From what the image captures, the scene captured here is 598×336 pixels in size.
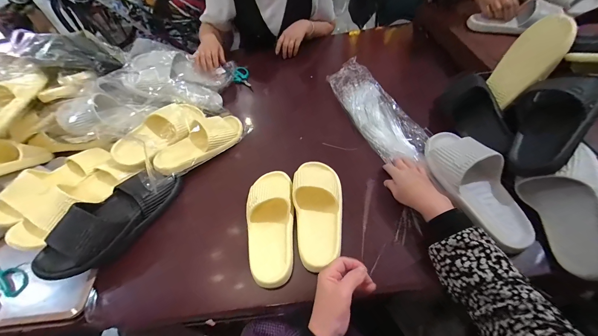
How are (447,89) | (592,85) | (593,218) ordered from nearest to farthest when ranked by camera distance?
1. (593,218)
2. (592,85)
3. (447,89)

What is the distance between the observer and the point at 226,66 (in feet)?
2.905

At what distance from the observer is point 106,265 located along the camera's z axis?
1.721ft

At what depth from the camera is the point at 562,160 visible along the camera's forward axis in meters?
0.436

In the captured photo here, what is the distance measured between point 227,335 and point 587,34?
1.661 meters

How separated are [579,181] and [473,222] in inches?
6.71

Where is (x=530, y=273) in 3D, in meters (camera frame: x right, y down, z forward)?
(0.414, 0.188, 0.455)

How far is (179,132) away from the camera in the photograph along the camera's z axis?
657mm

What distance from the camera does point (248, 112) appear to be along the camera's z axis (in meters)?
1.235

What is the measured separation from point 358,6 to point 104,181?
5.574 feet

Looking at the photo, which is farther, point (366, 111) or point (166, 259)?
point (366, 111)

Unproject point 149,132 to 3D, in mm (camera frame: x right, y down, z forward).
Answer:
(-398, -93, 675)

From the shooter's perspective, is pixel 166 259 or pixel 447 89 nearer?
pixel 166 259

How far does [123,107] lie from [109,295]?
0.502 metres

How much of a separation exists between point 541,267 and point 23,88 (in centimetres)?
120.4

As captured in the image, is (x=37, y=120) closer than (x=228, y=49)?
Yes

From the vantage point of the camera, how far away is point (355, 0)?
5.308 feet

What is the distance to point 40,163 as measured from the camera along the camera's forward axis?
0.693m

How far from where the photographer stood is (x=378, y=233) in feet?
1.705

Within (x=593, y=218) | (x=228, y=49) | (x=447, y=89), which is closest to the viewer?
(x=593, y=218)

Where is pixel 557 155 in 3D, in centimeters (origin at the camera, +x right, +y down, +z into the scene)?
(45.3, -2.1, 44.6)

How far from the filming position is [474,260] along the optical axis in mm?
397

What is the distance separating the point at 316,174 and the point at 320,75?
0.662 m
